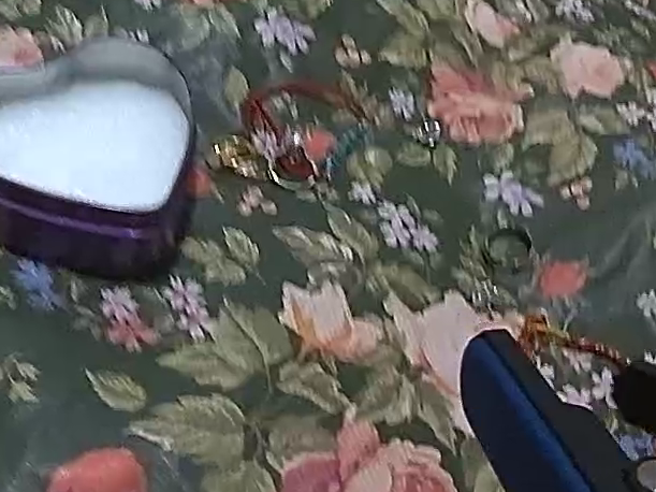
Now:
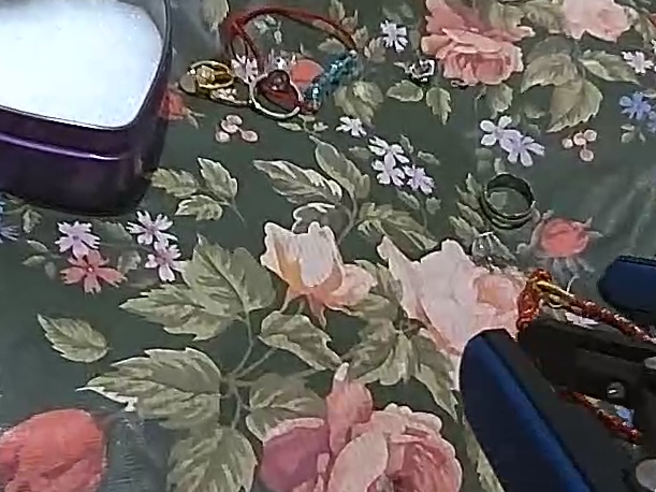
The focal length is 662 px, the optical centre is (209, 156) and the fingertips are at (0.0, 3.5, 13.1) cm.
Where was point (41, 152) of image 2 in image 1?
[83, 229]
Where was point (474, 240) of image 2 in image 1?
[475, 290]
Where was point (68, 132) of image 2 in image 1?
[106, 214]
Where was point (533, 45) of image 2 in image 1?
[532, 104]
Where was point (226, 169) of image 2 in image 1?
[248, 237]
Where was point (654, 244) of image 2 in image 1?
[649, 278]
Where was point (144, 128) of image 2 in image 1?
[174, 205]
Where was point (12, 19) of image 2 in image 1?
[52, 110]
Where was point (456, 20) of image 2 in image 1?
[461, 83]
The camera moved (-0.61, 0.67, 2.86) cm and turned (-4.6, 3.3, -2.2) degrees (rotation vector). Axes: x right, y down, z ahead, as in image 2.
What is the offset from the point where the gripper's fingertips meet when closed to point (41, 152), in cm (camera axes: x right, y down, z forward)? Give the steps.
In image 1: (83, 229)
Lens distortion: too large to triangulate
Depth: about 18.4 cm
Right of the camera = (x - centre x) * depth / focal length = (41 - 209) * 18.4 / 662 = -4.7 cm
Down from the camera = (y - centre y) * depth / focal length = (152 - 156) * 18.4 / 662 = -0.1 cm
Offset = (right, down, depth) - fingertips = (-4.7, -0.1, 18.4) - (0.0, 3.5, 13.1) = (-4.7, -3.6, 5.3) cm
Between the fingers? no
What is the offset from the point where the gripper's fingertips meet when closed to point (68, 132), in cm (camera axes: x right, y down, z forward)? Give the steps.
In image 1: (106, 214)
Lens distortion: small
Corrected for the turn = (106, 214) rotated by (4.6, -3.3, 2.2) degrees = (66, 156)
Disparity in y = 156 - 132 = 24 px
Pixels from centre = 156 - 156 = 0 px
Depth = (focal length * move down - pixels from centre * move ahead) / disparity = (662 * 0.67 - 0 * 2.86) / 24 = (443.54 - 0) / 24 = 443.54 / 24 = 18.5 cm
Right of the camera = (x - centre x) * depth / focal length = (68 - 209) * 18.5 / 662 = -3.9 cm
Down from the camera = (y - centre y) * depth / focal length = (132 - 156) * 18.5 / 662 = -0.7 cm
Offset = (right, down, depth) - fingertips = (-3.9, -0.7, 18.5) - (0.0, 3.5, 13.1) = (-3.9, -4.2, 5.4) cm
Between the fingers? no
